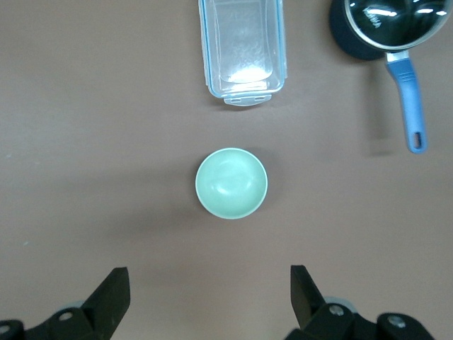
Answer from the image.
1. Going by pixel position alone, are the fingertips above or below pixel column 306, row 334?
above
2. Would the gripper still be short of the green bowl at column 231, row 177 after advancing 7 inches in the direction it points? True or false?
true
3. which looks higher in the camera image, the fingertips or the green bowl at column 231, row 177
the green bowl at column 231, row 177
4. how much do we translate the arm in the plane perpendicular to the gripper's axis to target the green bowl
right by 0.9 inches / up by 0.1 inches
